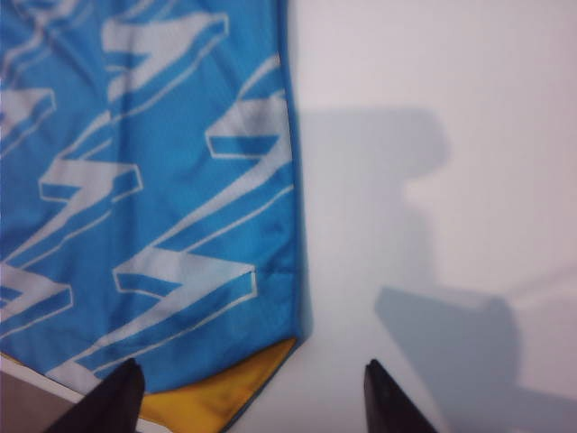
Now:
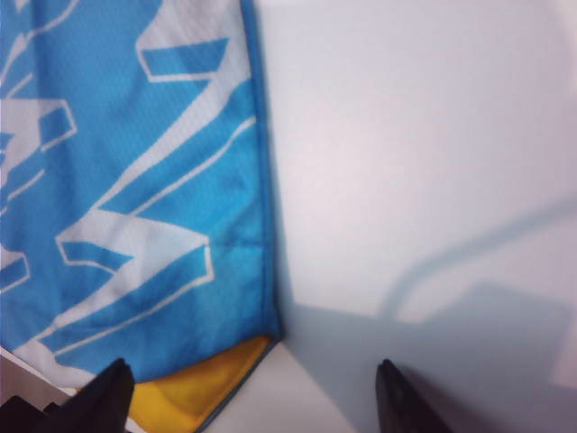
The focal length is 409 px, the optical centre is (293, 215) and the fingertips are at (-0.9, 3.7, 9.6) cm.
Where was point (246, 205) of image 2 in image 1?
[284, 243]
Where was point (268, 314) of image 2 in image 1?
[295, 322]
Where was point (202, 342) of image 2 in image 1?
[244, 344]
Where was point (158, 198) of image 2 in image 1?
[208, 239]
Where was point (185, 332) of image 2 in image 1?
[228, 338]
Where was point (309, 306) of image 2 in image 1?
[325, 318]
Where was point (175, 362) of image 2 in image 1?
[219, 363]
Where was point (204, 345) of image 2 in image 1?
[245, 346]
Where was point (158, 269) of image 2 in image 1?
[206, 292]
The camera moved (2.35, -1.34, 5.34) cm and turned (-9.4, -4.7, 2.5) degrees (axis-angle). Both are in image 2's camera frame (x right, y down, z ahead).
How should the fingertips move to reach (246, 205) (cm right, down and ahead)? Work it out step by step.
Same point in image 1: (284, 243)
Lens distortion: small
Without the rotation = (284, 243) rotated by (9.4, 4.7, -2.5) degrees = (317, 175)
Shift in x = 317 − 246 = 71 px
Pixels from centre = 317 − 293 = 24 px
Depth = (focal length × move right − pixels from centre × move ahead) ÷ shift = (409 × 2.35 − 24 × 5.34) ÷ 71 = (961.15 − 128.16) ÷ 71 = 832.99 ÷ 71 = 11.7 cm
Right of the camera = (x − centre x) × depth ÷ focal length = (246 − 293) × 11.7 ÷ 409 = -1.3 cm
Down from the camera = (y − centre y) × depth ÷ focal length = (205 − 215) × 11.7 ÷ 409 = -0.3 cm
From the fingertips = (right, down, depth) − fingertips = (-1.3, -0.3, 11.7) − (-0.9, 3.7, 9.6) = (-0.4, -4.0, 2.1) cm
Between the fingers? no
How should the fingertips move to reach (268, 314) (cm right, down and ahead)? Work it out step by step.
Same point in image 1: (295, 322)
Lens distortion: small
Without the rotation = (295, 322) rotated by (9.4, 4.7, -2.5) degrees = (331, 252)
Shift in x = 331 − 268 = 63 px
Pixels from centre = 331 − 293 = 38 px
Depth = (focal length × move right − pixels from centre × move ahead) ÷ shift = (409 × 2.35 − 38 × 5.34) ÷ 63 = (961.15 − 202.92) ÷ 63 = 758.23 ÷ 63 = 12.0 cm
Right of the camera = (x − centre x) × depth ÷ focal length = (268 − 293) × 12.0 ÷ 409 = -0.7 cm
Down from the camera = (y − centre y) × depth ÷ focal length = (314 − 215) × 12.0 ÷ 409 = 2.9 cm
From the fingertips = (right, down, depth) − fingertips = (-0.7, 2.9, 12.0) − (-0.9, 3.7, 9.6) = (0.2, -0.8, 2.4) cm
Between the fingers? no
